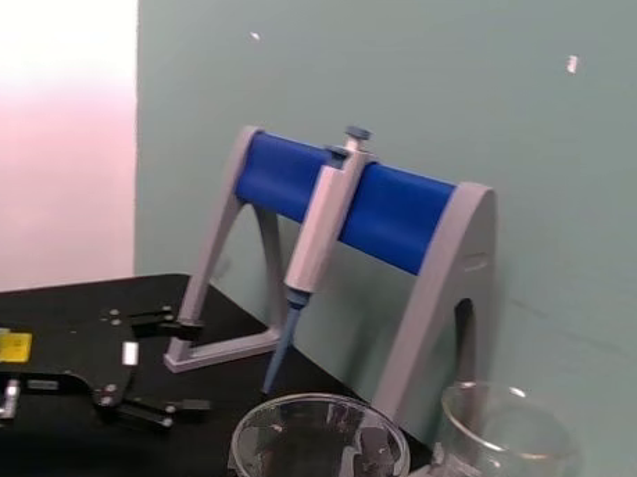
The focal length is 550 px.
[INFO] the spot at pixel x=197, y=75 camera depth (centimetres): 84
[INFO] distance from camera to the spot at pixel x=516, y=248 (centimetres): 45
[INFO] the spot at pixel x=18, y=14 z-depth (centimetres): 88
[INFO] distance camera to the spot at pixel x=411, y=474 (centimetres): 47
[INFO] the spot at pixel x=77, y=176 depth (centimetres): 101
